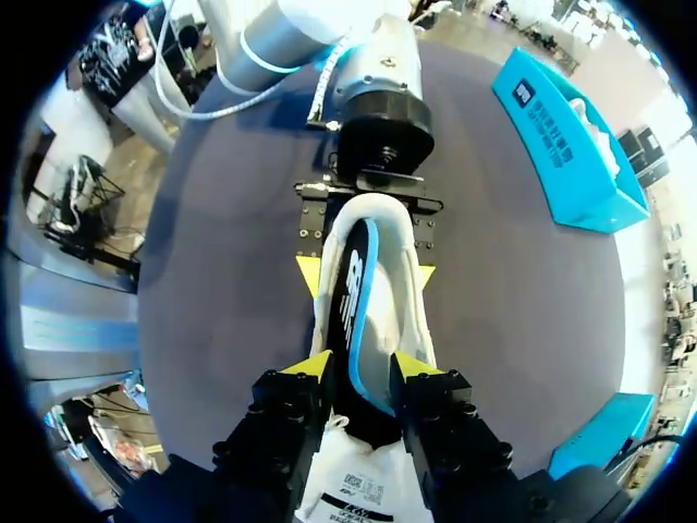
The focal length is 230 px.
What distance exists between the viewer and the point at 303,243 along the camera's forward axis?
0.589ft

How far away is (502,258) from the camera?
255mm

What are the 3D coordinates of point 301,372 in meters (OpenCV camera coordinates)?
(-0.027, 0.045, 0.090)

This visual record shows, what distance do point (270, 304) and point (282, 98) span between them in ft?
1.07

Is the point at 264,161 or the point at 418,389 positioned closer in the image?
the point at 418,389

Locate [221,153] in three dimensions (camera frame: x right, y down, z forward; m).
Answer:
(-0.206, -0.166, 0.254)

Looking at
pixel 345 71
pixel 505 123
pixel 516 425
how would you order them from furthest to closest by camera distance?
1. pixel 505 123
2. pixel 516 425
3. pixel 345 71

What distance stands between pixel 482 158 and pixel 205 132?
0.45m

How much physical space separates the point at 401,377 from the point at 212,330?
219mm

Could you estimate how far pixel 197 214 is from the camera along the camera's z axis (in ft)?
0.77

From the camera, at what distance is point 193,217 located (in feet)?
0.76

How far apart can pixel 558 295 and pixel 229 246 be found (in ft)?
1.49

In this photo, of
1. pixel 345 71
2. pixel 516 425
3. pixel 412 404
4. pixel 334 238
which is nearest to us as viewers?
pixel 412 404

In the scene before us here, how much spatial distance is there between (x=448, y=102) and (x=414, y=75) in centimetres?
19.7

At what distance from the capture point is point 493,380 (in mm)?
221

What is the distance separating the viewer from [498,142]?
0.30 meters

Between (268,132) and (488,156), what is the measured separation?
0.34 m

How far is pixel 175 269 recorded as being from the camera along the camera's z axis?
21.6 cm

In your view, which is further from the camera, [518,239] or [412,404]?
[518,239]

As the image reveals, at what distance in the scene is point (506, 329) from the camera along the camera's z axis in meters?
0.24

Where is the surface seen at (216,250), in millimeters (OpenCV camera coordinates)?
(-172, -21, 227)

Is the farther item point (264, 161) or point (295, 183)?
point (264, 161)

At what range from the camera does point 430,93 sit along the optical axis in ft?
1.04
